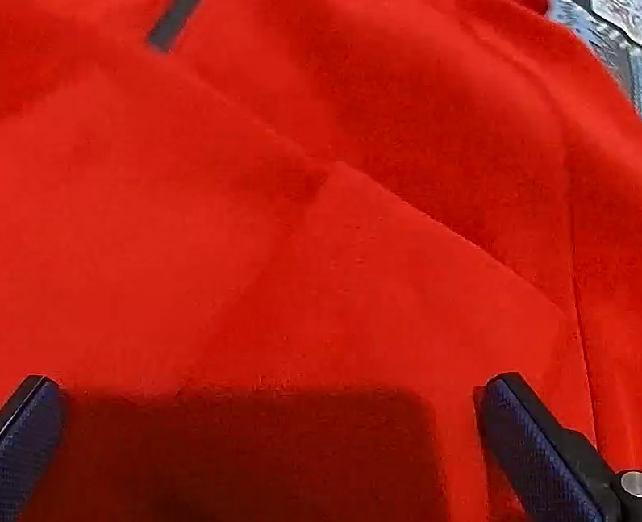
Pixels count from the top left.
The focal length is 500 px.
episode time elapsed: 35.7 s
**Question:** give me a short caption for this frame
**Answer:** Gripper over red fabric

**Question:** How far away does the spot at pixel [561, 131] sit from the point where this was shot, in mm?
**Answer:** 155 mm.

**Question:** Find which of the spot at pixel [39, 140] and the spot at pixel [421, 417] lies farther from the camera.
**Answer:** The spot at pixel [39, 140].

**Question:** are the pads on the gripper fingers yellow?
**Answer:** No, they're dark blue

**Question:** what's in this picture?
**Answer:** Two dark gripper fingers with blue textured pads sit over a creased red cloth, with a grey strip at the top and a bit of grey patterned surface in the top right corner.

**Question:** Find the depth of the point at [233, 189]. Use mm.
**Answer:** 151 mm.

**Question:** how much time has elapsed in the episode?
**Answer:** 35.7 s have elapsed.

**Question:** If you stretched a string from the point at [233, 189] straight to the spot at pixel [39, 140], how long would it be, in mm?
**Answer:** 74 mm.

